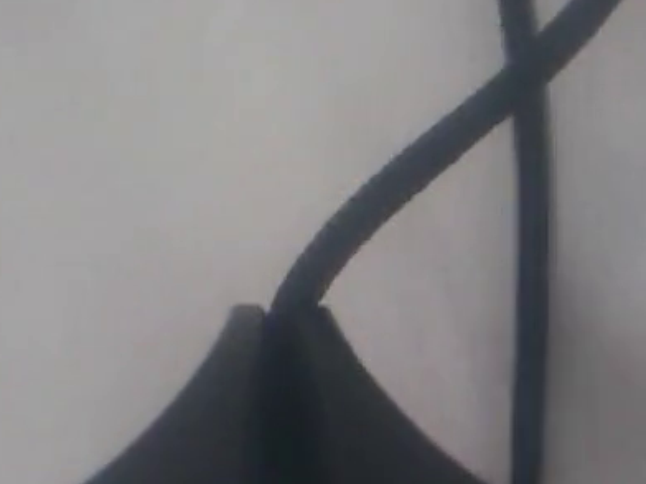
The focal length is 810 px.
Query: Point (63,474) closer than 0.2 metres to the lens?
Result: No
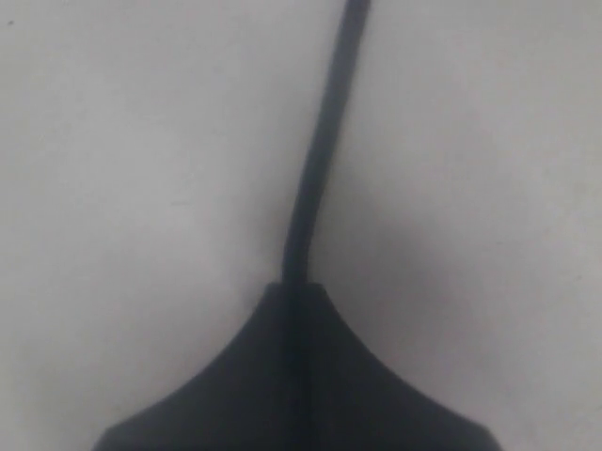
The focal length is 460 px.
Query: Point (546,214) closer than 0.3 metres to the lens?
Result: Yes
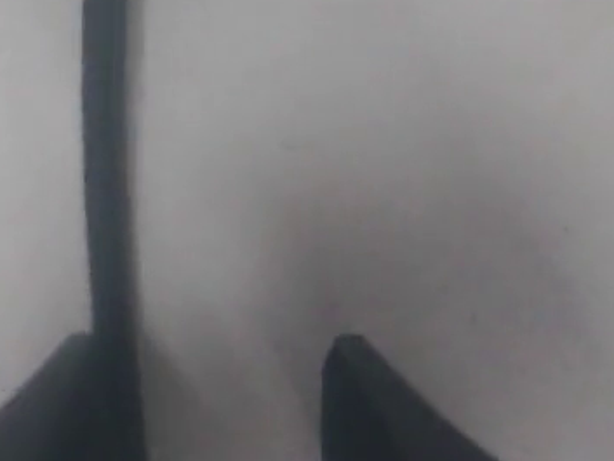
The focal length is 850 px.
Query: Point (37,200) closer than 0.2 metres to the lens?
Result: Yes
